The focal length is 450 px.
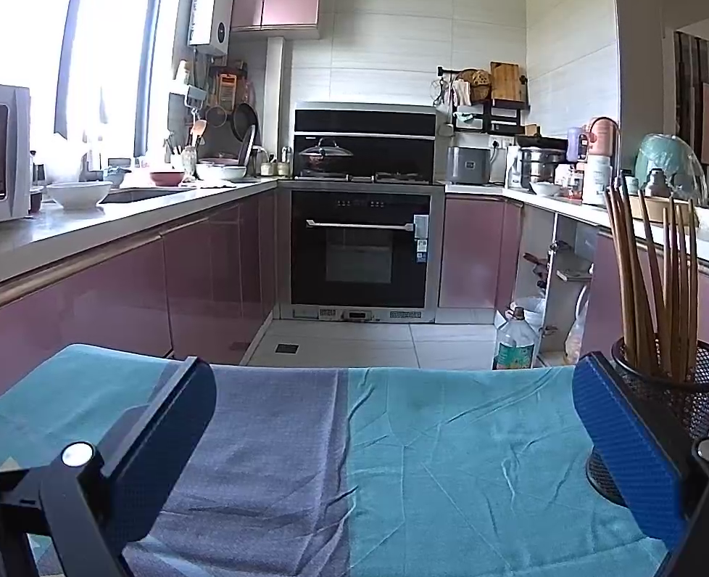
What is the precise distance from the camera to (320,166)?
7.662ft

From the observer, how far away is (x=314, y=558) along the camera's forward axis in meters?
0.196

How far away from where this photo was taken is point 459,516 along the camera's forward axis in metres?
0.225

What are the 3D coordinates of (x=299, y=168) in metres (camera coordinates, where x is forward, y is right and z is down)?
(2.445, -0.315, -0.669)

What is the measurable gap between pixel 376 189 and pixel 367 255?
352 mm

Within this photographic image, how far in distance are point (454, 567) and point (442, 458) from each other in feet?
0.312

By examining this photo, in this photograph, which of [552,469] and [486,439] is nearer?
[552,469]

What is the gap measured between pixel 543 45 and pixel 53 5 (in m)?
2.488

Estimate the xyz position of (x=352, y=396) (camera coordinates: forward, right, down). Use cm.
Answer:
(34.7, -0.2, 8.6)

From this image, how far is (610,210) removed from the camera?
0.302 metres

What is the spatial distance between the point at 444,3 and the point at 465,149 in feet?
3.459

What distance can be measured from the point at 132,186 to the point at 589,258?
1.715 m

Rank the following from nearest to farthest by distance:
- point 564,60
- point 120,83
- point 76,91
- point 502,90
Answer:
point 76,91 < point 120,83 < point 564,60 < point 502,90

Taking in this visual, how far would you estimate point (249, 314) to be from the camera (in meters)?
1.871

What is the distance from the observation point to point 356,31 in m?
2.446

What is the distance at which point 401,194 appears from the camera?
222.4cm

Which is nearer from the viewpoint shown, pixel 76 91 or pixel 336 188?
pixel 76 91

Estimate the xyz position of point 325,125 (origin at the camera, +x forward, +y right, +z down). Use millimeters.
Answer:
(2520, -184, -962)

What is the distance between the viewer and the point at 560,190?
175.2 centimetres

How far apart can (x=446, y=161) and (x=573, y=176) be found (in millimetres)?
1010

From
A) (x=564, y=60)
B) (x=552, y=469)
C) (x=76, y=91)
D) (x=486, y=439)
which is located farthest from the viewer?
(x=564, y=60)

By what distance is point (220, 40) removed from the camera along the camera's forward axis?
2.109m

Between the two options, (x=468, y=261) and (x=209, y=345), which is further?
(x=468, y=261)
